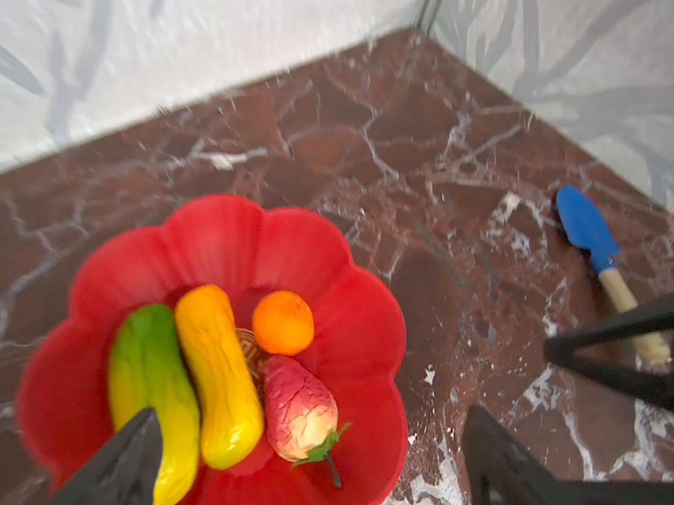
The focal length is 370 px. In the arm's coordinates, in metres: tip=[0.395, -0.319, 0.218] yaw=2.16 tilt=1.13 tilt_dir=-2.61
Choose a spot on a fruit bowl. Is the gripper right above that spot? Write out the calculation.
Fruit bowl: pixel (228, 244)
Going straight down, the gripper lands at: (277, 490)
Error right in the image ≈ -0.052 m
Error up in the image ≈ 0.169 m
Image right, in the arm's axes = (cos(yaw), sin(yaw)) = (cos(2.16), sin(2.16)) = (-0.556, 0.831)
Image up, in the arm's axes = (-sin(yaw), cos(yaw)) = (-0.831, -0.556)
Move = error right * image right + error up * image up = -0.052 * (-0.556, 0.831) + 0.169 * (-0.831, -0.556) = (-0.112, -0.137) m
Target = tip + move = (0.395, -0.319) + (-0.112, -0.137) = (0.283, -0.456) m
Length of the move = sqrt((-0.112)^2 + (-0.137)^2) = 0.177 m
Lined up (within 0.02 m)? 0.177 >= 0.02, so no
